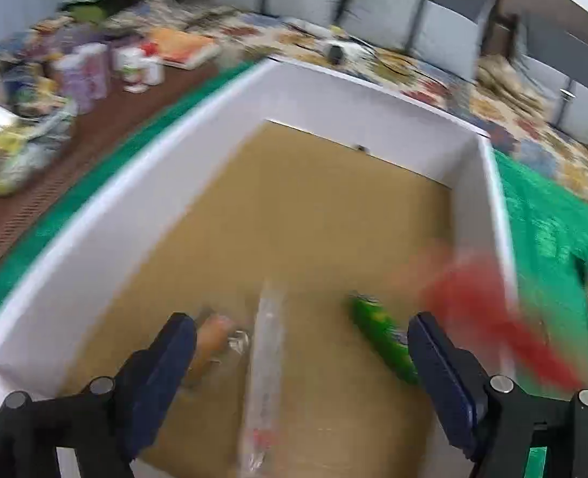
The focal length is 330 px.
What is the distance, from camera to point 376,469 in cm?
20.5

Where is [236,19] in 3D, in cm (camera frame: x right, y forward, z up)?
(-22.5, 105.5, 83.6)

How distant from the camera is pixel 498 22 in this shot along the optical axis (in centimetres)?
96.6

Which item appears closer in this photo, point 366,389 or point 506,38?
point 366,389

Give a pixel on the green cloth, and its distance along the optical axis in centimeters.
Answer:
(566, 236), 43.5 centimeters

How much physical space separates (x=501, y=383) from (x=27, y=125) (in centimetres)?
66.7

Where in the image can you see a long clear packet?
(264, 376)

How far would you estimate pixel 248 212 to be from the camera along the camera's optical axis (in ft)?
1.16

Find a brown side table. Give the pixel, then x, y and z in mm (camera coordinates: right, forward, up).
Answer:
(26, 203), at (-428, 402, 52)

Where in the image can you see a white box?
(168,165)

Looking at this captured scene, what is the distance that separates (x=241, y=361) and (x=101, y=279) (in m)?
0.13

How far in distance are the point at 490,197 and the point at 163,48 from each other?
32.89 inches

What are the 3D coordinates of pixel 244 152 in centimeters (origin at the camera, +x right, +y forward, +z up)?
(-6.5, 41.6, 11.1)

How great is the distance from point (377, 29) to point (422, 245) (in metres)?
1.04

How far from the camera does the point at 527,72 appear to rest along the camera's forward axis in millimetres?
941

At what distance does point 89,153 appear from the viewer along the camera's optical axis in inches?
19.45

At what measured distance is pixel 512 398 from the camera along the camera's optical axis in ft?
0.20

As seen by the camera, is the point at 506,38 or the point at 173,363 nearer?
the point at 173,363

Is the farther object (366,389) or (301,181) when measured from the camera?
(301,181)

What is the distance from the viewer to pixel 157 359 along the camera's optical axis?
3.16 inches

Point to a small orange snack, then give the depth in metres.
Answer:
(213,333), 0.254 metres

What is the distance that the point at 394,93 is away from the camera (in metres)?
0.39

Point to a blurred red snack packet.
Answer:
[496, 311]
